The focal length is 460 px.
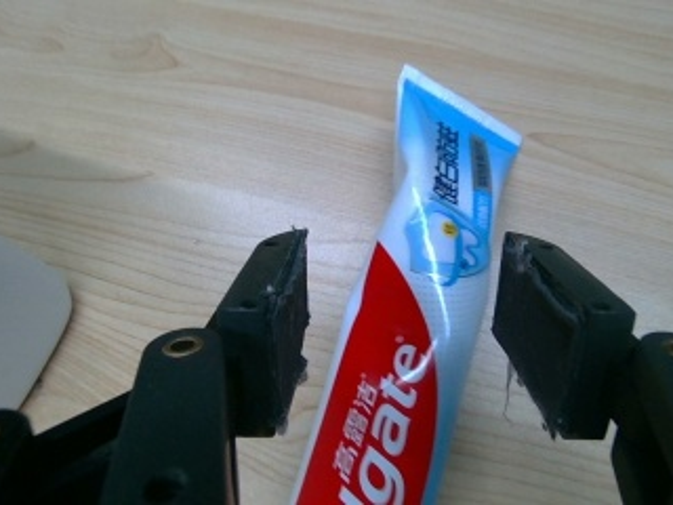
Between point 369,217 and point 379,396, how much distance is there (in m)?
0.08

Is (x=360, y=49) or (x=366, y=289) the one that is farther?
(x=360, y=49)

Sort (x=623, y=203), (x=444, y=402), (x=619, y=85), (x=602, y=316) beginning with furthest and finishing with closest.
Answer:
(x=619, y=85) > (x=623, y=203) > (x=444, y=402) > (x=602, y=316)

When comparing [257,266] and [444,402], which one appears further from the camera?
[444,402]

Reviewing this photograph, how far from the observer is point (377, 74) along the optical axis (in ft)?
0.70

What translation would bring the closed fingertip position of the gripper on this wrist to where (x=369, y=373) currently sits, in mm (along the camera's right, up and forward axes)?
(-7, -28, 19)

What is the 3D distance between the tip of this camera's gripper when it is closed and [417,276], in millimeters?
28

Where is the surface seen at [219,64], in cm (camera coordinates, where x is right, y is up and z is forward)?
(-5.7, 9.3, 22.8)

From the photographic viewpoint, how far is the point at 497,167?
0.553ft

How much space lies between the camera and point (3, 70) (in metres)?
0.24

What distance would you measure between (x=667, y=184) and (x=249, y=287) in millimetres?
177

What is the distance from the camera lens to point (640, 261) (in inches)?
6.42

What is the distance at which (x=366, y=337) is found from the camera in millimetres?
136

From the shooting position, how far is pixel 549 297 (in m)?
0.08

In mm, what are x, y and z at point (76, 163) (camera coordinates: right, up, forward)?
(-118, 41, 215)

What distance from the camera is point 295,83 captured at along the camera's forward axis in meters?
0.22

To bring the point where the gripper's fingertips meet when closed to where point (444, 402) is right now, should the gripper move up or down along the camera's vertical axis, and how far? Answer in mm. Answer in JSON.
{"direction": "down", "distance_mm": 35}

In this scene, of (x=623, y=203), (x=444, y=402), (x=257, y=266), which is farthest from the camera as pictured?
(x=623, y=203)

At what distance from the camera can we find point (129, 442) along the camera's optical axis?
2.11 inches

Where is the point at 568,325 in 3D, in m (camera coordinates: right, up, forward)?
(0.038, -0.012, 0.072)

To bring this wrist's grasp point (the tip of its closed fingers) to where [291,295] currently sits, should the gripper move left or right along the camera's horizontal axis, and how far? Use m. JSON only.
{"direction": "left", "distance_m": 0.024}

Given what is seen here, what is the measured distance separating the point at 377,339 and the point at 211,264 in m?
0.08

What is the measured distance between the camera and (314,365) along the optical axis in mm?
165

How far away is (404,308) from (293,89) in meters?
0.13

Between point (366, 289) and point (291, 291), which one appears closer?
point (291, 291)

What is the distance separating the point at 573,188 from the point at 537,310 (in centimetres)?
11.8

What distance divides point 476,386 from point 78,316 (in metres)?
0.15
